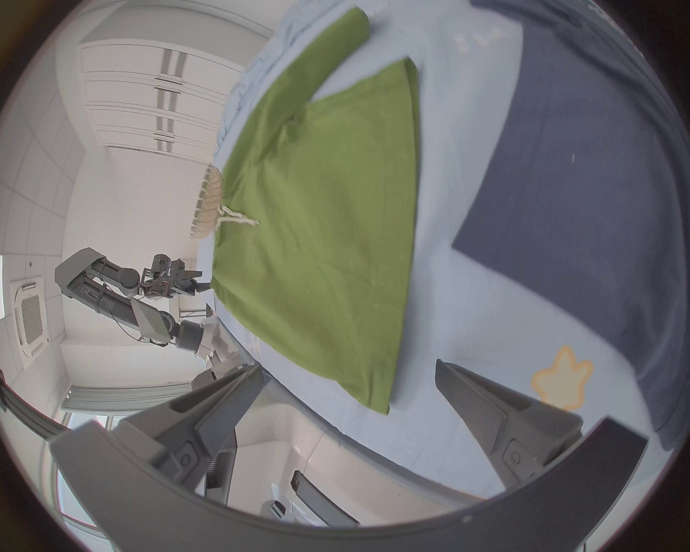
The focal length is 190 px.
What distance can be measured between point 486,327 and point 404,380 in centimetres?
6.2

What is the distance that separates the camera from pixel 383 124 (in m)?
0.116

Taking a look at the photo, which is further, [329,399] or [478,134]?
[329,399]

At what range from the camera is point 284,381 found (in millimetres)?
211

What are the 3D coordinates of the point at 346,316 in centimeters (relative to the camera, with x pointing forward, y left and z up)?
(13.3, -0.2, -2.9)

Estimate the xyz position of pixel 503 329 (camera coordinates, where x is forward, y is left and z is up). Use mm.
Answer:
(74, -81, -27)

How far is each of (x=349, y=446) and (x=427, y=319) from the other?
14.3 centimetres

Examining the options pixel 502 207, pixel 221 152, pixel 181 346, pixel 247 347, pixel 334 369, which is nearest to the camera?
pixel 502 207

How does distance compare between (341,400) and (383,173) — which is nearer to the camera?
(383,173)

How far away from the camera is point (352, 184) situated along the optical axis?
0.133m

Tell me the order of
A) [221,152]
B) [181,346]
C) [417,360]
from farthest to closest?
1. [221,152]
2. [181,346]
3. [417,360]

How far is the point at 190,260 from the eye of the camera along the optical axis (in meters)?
2.538

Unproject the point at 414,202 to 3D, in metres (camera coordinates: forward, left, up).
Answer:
(0.106, -0.044, 0.045)

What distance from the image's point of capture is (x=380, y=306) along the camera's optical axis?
0.117 meters

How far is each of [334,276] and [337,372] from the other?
75 millimetres

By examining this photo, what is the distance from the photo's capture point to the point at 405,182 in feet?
0.352

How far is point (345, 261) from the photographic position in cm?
13.3

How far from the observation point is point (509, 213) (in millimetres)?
68

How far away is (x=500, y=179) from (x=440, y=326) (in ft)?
0.282

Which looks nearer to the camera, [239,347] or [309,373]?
[309,373]

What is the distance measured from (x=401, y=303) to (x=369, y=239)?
0.047 m

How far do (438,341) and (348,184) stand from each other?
12.6 centimetres

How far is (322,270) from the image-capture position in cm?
14.9
